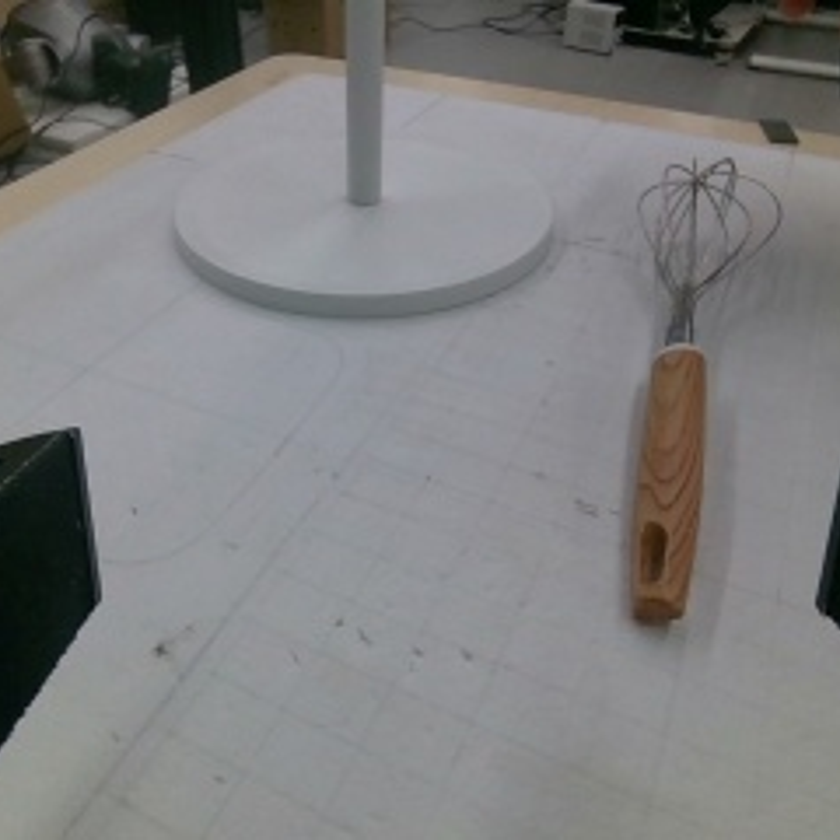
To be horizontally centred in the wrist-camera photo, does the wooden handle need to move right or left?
left
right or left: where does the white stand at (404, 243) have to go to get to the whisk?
right
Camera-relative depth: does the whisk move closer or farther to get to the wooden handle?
closer
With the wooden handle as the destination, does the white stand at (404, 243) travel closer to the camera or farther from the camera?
closer
